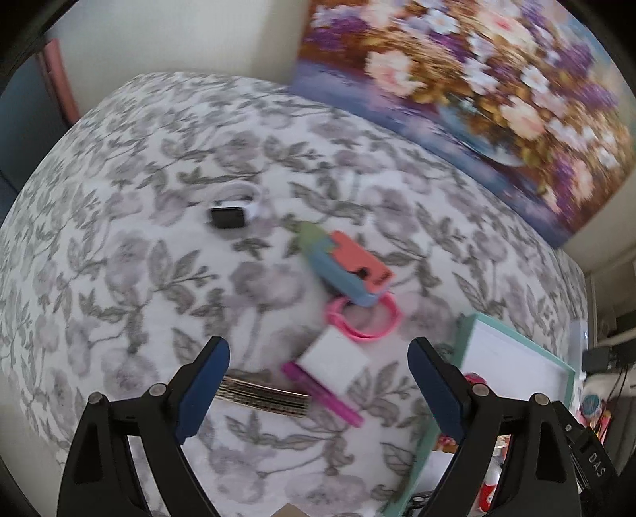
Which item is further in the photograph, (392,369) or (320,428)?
(392,369)

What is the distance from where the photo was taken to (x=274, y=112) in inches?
12.16

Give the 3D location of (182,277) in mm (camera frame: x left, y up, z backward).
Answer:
(128, -4, -207)

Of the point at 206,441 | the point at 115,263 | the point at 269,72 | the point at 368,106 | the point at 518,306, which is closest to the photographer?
the point at 206,441

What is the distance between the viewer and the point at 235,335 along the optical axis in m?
0.197

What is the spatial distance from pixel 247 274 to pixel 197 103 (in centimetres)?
33.1

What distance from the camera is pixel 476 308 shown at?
240mm

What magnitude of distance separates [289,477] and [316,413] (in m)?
0.069

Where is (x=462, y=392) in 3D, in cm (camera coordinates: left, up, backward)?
(-5.1, -4.2, -6.7)

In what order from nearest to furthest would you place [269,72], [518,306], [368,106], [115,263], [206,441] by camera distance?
[206,441]
[115,263]
[518,306]
[368,106]
[269,72]

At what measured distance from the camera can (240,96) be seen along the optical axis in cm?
31.9

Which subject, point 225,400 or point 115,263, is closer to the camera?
point 225,400

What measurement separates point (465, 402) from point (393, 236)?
21.2 centimetres

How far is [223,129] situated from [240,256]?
0.674 feet

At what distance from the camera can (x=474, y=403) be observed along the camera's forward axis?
0.062 m

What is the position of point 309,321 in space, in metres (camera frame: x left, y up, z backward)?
(0.006, -0.043, -0.211)

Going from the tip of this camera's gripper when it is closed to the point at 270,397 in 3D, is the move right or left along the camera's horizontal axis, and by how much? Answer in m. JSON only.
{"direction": "left", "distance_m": 0.036}

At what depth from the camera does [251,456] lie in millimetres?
160

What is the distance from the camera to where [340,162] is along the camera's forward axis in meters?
0.284

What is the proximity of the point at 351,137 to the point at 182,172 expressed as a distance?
232 mm

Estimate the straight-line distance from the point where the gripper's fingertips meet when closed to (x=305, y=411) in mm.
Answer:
85

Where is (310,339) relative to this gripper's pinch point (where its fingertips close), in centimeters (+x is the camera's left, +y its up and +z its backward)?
(0.5, -2.2, -7.5)

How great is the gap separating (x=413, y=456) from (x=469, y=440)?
0.191 m

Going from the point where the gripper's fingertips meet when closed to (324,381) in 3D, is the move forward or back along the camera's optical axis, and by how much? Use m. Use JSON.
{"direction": "forward", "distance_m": 0.043}

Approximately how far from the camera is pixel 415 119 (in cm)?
29.7

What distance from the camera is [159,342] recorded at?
182 mm

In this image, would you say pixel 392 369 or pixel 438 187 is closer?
pixel 392 369
